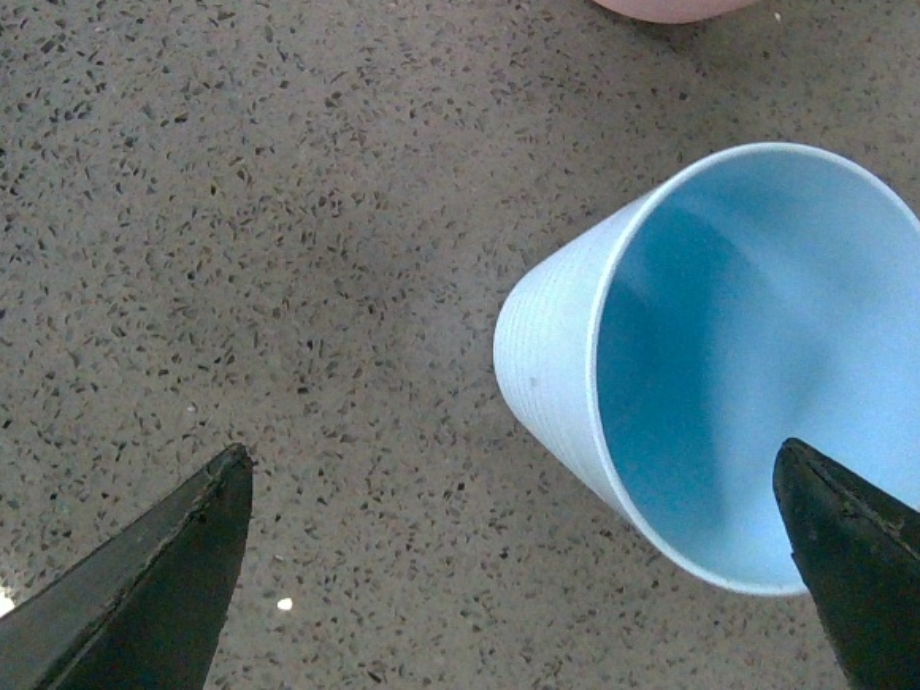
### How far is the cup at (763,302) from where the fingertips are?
Measured from the fingertips, the cup at (763,302) is 84 mm away.

